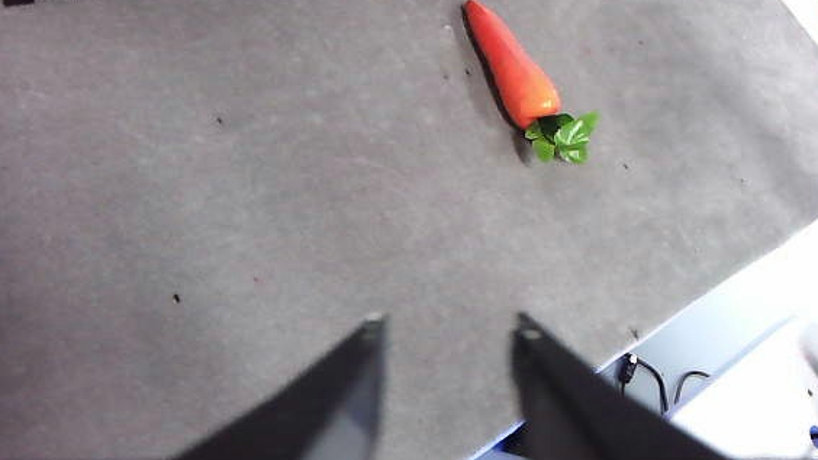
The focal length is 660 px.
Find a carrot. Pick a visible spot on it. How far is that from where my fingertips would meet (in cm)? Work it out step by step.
Where the fingertips would meet: pixel (449, 335), depth ~ 13.3 cm
Carrot: pixel (531, 99), depth ~ 52.4 cm
Ahead = object depth - fingertip depth = 52.4 - 13.3 = 39.1 cm
Right of the fingertips ~ 6.5 cm
Down from the fingertips ~ -10.9 cm
Total distance = sqrt(ahead**2 + right**2 + down**2) = sqrt(39.1**2 + 6.5**2 + (-10.9)**2) = 41.1 cm
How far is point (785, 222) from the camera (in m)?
0.668
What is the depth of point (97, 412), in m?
0.314
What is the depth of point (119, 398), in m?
0.321
